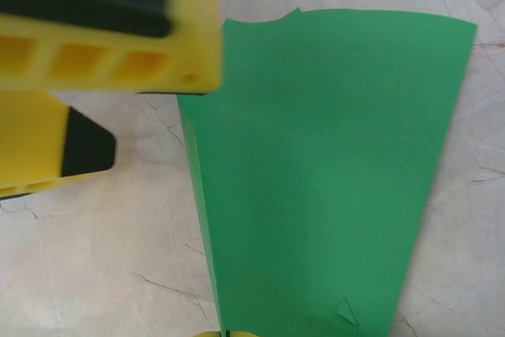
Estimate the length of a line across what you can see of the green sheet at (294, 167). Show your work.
True size ≈ 9.2 cm
Edges: (185, 136), (423, 205)
Apparent size = √((423 - 185)² + (205 - 136)²) = 248 px
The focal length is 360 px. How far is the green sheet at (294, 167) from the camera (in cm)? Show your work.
Distance = focal length · true size / apparent size = 360 · 9.2 / 248 = 13.4 cm
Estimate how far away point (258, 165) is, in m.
0.129
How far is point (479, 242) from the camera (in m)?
0.098
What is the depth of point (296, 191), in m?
0.120
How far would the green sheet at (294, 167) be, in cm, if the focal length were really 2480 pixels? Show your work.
Distance = focal length · true size / apparent size = 2480 · 9.2 / 248 = 92.0 cm
